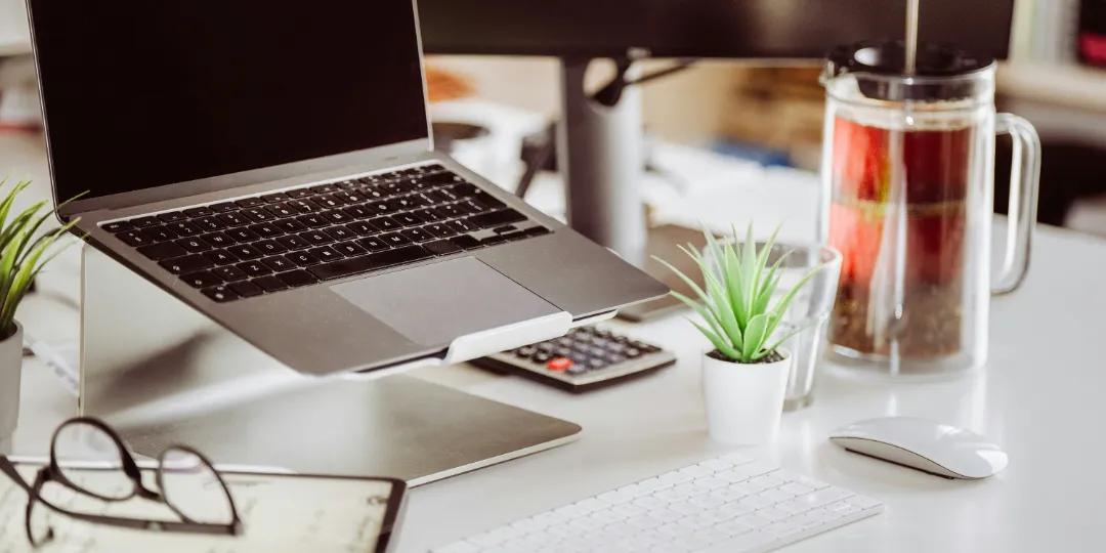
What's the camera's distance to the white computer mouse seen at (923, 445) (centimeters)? 108.8
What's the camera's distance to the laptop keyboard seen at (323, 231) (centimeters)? 114.3
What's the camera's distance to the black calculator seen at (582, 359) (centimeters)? 122.2
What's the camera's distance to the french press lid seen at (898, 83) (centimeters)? 119.7
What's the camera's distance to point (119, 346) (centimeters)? 111.7
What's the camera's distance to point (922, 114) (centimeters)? 121.0
